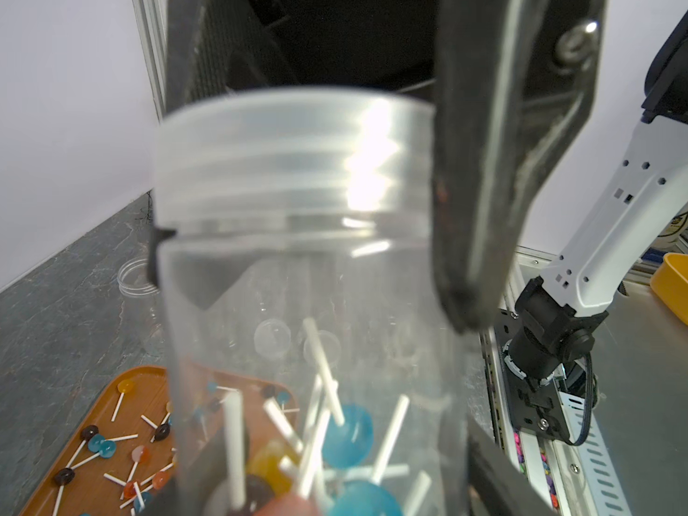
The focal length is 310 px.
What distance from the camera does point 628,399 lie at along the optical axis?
1.523ft

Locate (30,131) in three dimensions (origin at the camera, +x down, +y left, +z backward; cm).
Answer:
(-17.6, 46.5, -45.8)

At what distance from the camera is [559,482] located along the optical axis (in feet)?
1.216

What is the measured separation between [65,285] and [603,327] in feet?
2.923

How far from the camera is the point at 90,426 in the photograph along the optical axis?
0.328 m

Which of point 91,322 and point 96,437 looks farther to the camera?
point 91,322

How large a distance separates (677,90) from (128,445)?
589 millimetres

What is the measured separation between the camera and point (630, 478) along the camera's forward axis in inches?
15.13

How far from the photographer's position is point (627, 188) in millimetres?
294

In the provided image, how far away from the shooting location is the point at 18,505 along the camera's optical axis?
0.941ft

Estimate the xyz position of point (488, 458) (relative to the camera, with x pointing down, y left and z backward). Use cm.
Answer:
(4.2, -3.2, -7.2)

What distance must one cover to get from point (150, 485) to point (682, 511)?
577mm

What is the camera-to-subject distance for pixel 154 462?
32.1 centimetres

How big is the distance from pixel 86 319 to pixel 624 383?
79.0 centimetres

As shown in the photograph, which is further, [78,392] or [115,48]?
[115,48]

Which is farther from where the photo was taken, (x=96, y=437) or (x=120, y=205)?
(x=120, y=205)

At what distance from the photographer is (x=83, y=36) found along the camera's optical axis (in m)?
0.502

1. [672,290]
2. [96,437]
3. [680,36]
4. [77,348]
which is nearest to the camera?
[680,36]

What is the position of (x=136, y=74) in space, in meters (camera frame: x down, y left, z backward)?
(-0.340, 0.411, -0.613)

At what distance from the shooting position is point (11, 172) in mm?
447

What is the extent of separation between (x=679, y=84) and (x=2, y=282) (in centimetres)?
82.3

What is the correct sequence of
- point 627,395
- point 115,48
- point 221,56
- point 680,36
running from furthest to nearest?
point 115,48
point 627,395
point 680,36
point 221,56

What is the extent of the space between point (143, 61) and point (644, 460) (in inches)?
39.96
